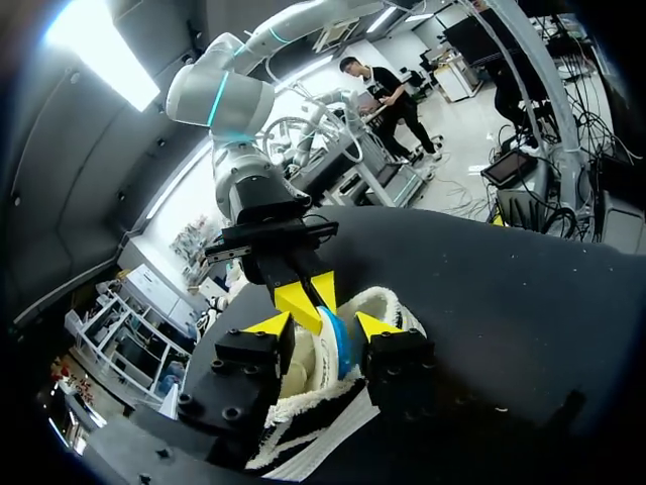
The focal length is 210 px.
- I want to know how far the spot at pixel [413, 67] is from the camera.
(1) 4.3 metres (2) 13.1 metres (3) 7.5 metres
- (1)
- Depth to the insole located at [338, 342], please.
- 0.1 metres
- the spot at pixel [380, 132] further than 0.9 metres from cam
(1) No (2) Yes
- (2)
